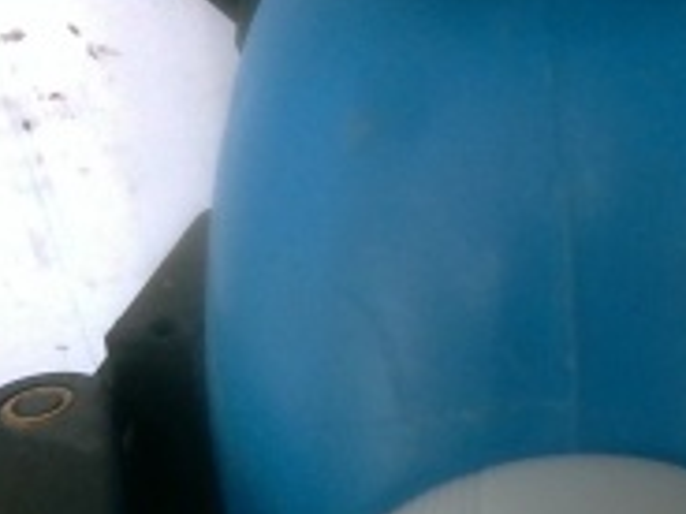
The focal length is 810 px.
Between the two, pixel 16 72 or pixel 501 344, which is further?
pixel 16 72

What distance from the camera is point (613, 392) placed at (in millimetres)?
64

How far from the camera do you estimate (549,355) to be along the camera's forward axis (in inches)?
2.53

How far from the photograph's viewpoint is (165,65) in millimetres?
281

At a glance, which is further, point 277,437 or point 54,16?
point 54,16

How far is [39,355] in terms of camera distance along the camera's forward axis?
1.137 ft

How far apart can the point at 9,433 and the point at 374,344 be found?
3.4 centimetres

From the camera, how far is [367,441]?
0.067 metres

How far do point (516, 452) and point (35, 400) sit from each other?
0.150ft

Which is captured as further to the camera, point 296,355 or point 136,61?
point 136,61

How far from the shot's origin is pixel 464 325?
6.6 cm

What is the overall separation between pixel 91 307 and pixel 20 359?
44 millimetres

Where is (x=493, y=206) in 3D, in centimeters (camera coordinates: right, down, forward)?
(1.2, -0.4, 6.5)

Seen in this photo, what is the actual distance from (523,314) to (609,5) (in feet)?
0.086

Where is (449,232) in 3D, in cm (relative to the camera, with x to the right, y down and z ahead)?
(0.9, -0.2, 6.6)

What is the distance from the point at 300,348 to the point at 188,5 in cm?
22.5

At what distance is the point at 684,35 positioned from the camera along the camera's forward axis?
0.206 feet

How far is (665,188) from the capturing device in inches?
2.46

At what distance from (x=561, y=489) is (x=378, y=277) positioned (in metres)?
0.022

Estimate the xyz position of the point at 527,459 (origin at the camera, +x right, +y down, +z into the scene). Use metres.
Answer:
(0.015, 0.016, 0.064)

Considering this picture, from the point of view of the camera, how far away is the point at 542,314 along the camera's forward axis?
0.064 m
